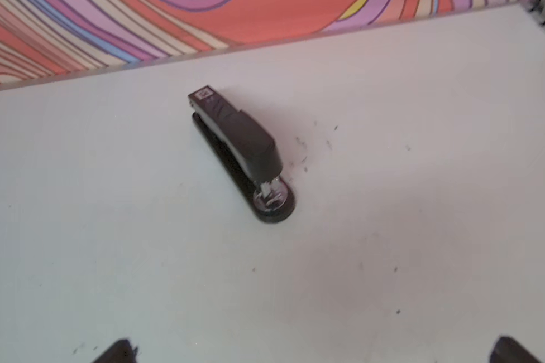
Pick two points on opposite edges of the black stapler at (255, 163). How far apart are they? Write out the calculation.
Physical size: about 14.5 cm
Endpoints: (204, 86), (289, 214)
Size in pixels = sqrt((289 - 204)^2 + (214 - 86)^2) = 154 px
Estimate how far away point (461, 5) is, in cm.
50.7
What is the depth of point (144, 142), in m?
0.39
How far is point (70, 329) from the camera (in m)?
0.28
